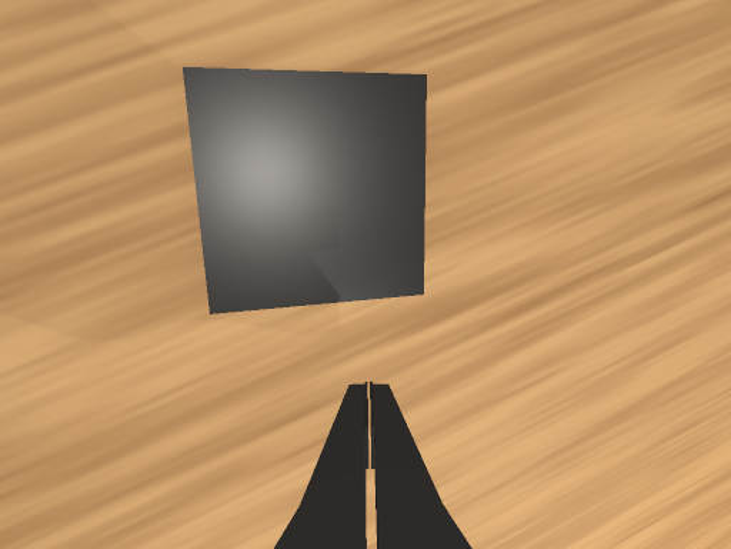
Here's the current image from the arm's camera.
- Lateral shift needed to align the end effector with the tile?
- 2 centimetres to the left
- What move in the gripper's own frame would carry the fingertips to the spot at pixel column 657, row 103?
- 11 centimetres to the right / 8 centimetres up / 8 centimetres forward
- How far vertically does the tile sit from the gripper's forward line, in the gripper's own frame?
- 6 centimetres up
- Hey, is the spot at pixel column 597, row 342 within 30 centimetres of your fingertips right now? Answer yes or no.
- Yes
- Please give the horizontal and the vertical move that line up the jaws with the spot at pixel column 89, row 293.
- 9 centimetres to the left / 3 centimetres up
